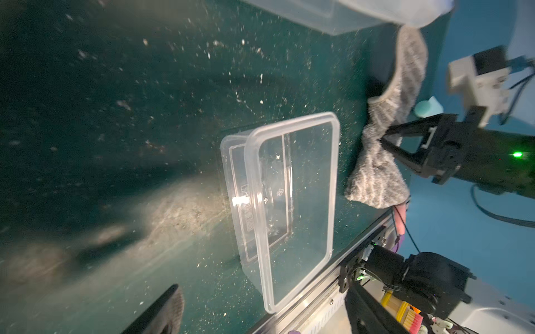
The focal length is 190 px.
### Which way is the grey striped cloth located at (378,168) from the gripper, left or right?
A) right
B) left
A) right

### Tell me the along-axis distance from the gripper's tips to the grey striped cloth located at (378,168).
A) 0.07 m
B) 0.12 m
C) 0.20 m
C) 0.20 m

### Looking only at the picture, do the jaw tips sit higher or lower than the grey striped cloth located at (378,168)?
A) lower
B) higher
A) lower

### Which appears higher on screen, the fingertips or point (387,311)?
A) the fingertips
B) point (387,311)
A) the fingertips

